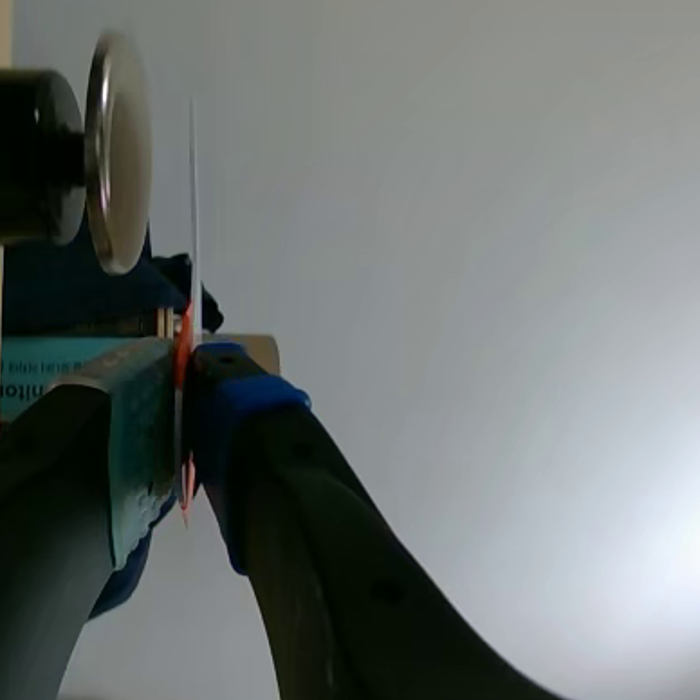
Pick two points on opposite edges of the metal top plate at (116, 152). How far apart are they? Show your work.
Physical size ~ 4.9 cm
Opposite edges: (119, 31), (119, 273)
Size in the image = 273 - 31 = 242 px
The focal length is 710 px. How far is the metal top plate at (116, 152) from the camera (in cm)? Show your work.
Distance = focal length * physical size / size in the image = 710 * 4.9 / 242 = 14.4 cm
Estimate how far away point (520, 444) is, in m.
1.340
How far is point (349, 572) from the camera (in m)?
0.070
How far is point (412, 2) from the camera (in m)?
0.897
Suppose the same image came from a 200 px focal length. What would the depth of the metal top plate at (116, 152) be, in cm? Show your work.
Distance = focal length * physical size / size in the image = 200 * 4.9 / 242 = 4.0 cm
